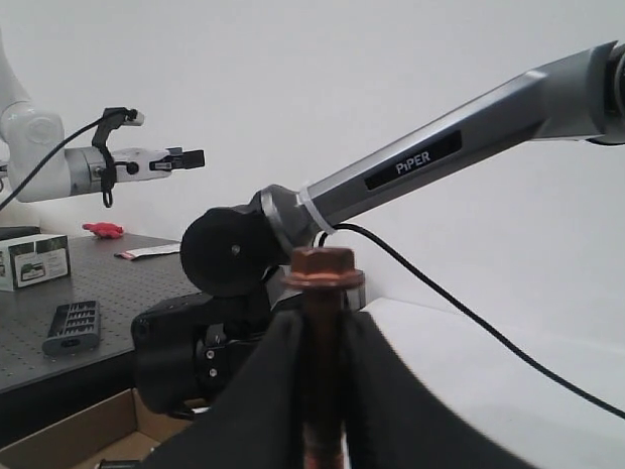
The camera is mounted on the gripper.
- At what distance from the camera does the bolt near 322,284 appear?
- 109 millimeters
- How far is the surface at 525,217 from me, looking through this camera?
- 800 millimeters
- Is the surface at 255,275 less than 200 millimeters out from the lens?
- no
- Of the surface at 559,256 and the surface at 178,229, which lies nearer to the camera?
- the surface at 559,256
- Less than 330 millimeters between the lens and the surface at 86,174?
- no
